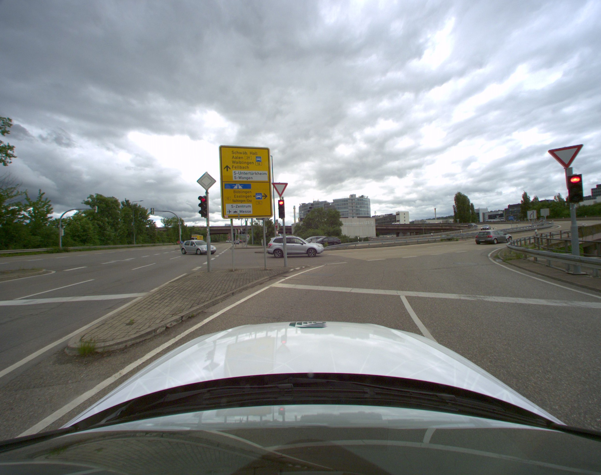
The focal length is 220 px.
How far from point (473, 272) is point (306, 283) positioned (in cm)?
659

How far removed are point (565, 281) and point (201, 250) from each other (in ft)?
77.7

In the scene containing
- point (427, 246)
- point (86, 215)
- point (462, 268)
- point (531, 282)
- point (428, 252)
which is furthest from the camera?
point (86, 215)

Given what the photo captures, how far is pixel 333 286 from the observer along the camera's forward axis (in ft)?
22.5

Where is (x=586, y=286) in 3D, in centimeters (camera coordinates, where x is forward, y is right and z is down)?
(610, 764, 134)

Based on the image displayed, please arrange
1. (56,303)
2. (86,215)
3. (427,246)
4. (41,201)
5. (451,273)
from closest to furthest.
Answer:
(56,303) → (451,273) → (427,246) → (41,201) → (86,215)

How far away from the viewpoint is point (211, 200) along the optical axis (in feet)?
32.2

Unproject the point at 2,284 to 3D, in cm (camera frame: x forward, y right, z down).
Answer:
(830, -1117, 174)

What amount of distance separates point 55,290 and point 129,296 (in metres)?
3.02

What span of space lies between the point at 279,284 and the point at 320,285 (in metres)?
1.32

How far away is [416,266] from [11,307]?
1343 cm

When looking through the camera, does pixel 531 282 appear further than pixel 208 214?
No

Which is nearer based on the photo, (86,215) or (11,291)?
(11,291)

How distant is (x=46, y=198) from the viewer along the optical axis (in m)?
30.5

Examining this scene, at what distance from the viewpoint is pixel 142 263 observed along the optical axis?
14.8 meters

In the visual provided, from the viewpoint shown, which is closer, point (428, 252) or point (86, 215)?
point (428, 252)

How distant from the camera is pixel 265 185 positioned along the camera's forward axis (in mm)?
10469

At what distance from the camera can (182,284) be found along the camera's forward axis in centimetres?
694

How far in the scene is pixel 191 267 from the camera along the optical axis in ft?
40.9

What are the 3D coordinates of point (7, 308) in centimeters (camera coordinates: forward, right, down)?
(520, -688, 165)

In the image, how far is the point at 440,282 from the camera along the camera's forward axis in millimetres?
7109

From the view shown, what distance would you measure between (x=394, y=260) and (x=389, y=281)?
6.72m

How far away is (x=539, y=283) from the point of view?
6.71 metres
